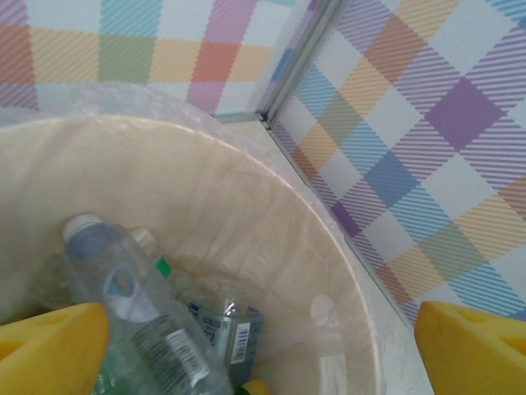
Operator: For someone behind the camera facing the same way, is the bottle at x=159, y=353 on their right-hand side?
Robot: no
Operator: With columns numbered from the left edge, is the column shift that would bring the bottle at x=159, y=353 to the centre positive or negative?
Robot: positive
